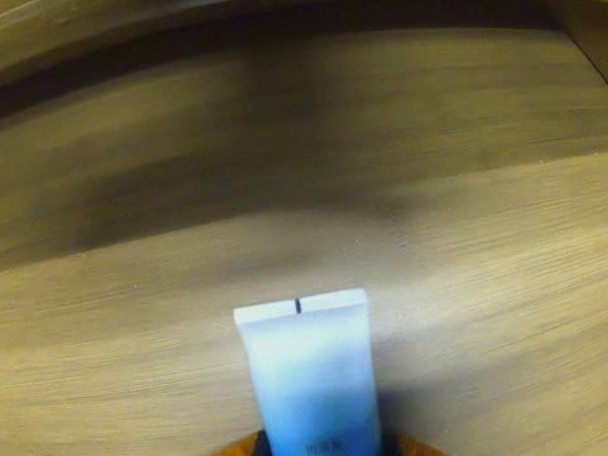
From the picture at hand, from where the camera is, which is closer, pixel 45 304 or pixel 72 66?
pixel 45 304

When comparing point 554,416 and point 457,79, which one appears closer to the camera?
point 554,416

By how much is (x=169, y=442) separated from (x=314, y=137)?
0.143 m

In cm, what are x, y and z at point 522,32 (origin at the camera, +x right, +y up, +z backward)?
(11.9, 13.0, -19.0)

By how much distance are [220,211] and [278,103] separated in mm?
60

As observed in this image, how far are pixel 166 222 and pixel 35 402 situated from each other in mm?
100

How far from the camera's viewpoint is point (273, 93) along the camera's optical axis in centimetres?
17.6

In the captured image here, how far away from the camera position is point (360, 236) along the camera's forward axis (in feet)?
0.492

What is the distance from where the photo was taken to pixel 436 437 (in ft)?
0.404

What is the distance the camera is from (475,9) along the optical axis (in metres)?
0.197

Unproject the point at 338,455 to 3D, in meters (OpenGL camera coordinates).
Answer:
(0.009, -0.075, -0.105)

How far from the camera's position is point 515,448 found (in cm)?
11.8

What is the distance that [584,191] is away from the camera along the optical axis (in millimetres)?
153

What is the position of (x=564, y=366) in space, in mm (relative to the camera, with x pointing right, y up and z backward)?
(97, -57, -127)

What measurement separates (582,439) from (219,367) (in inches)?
5.57

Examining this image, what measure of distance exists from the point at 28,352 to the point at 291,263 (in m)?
0.114

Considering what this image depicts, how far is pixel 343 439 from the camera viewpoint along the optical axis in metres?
0.106

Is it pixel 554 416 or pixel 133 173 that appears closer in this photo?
pixel 554 416

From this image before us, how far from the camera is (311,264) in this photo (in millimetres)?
147

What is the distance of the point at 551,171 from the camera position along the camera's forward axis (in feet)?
0.516
